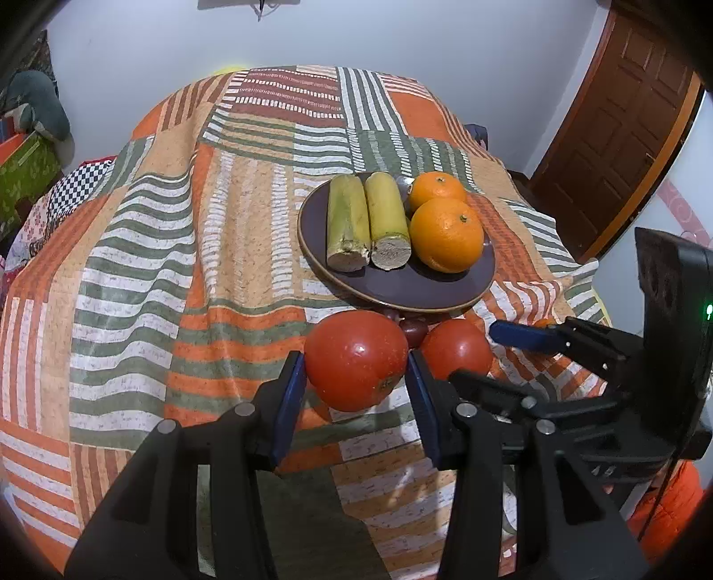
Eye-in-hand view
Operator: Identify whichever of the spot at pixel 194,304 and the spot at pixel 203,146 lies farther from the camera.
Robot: the spot at pixel 203,146
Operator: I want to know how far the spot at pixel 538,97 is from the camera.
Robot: ~121.2 cm
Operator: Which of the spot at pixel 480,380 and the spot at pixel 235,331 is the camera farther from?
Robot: the spot at pixel 235,331
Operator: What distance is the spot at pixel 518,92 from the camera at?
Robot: ~117.3 cm
